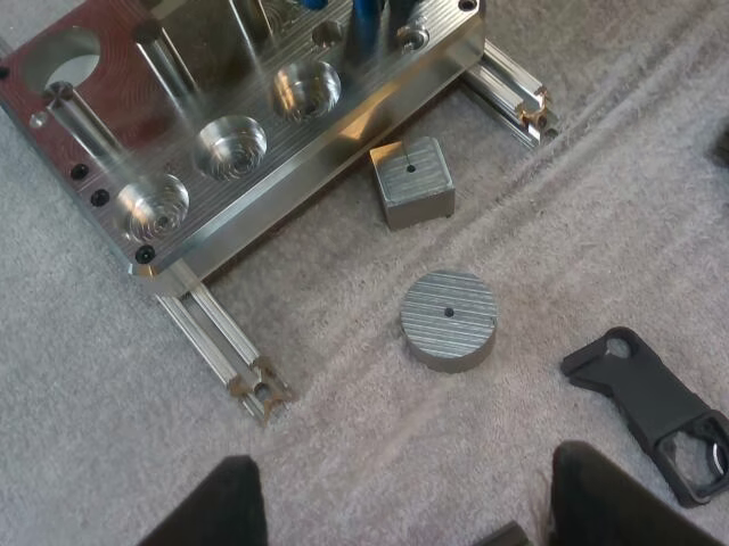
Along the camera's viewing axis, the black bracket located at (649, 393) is 34.3 cm out.
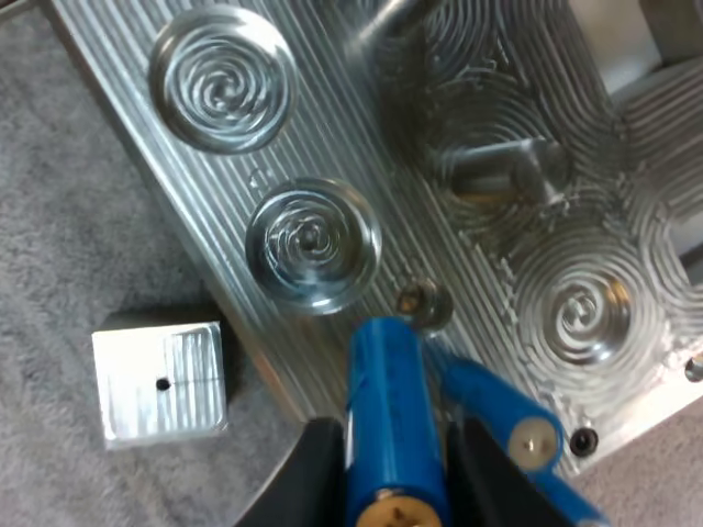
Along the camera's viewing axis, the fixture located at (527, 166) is 16.4 cm out.
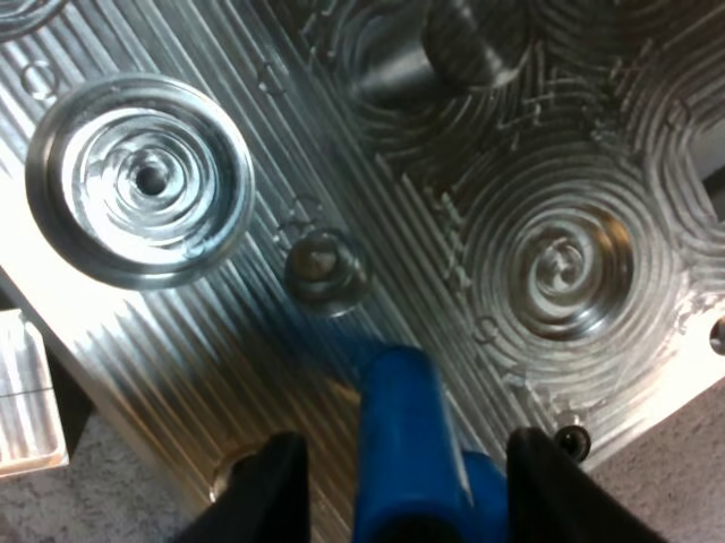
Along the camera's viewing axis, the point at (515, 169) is 14.8 cm out.
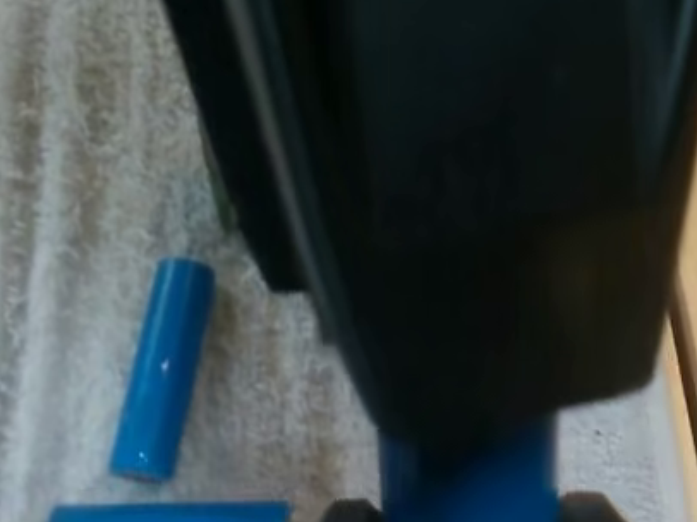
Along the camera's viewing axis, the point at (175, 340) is 31.6 cm out.
